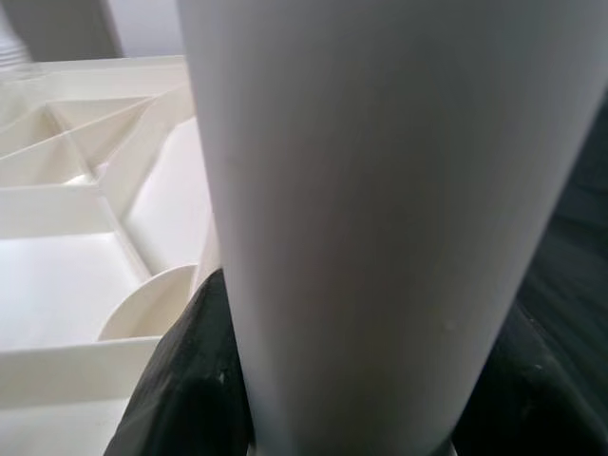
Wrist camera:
[request] Depth to the point at column 262, row 183, please.
(a) 5.3 cm
(b) 11.7 cm
(c) 25.7 cm
[reply] a
[request] Between the point at column 465, row 66 and the leg at pixel column 380, row 190, how far is it?
[reply] 1.7 cm
[request] What's the depth of the leg at pixel column 380, row 190 in this frame?
(a) 3.2 cm
(b) 8.0 cm
(c) 5.1 cm
(d) 2.0 cm
[reply] c
[request] Camera-to-point at column 439, row 234 range?
(a) 16.4 cm
(b) 7.7 cm
(c) 5.3 cm
(d) 11.3 cm
[reply] c
[request] Depth of the point at column 237, row 435 from the viewer?
(a) 8.4 cm
(b) 6.0 cm
[reply] b
[request] How far from the camera would you say the point at column 526, row 126 is?
(a) 4.7 cm
(b) 8.6 cm
[reply] a
[request] Estimate the distance from the camera to the point at column 414, row 123.
(a) 4.7 cm
(b) 10.0 cm
(c) 21.2 cm
[reply] a
[request] Along the viewing direction, how far away is the point at column 576, row 61?
(a) 4.4 cm
(b) 2.7 cm
[reply] a
